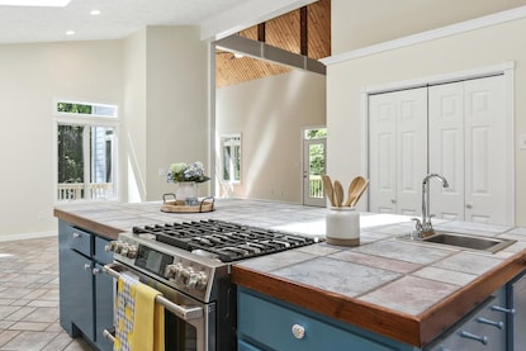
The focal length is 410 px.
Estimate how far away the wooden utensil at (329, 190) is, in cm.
159.1
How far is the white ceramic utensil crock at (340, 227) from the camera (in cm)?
158.0
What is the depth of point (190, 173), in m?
2.932
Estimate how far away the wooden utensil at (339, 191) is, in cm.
159.9
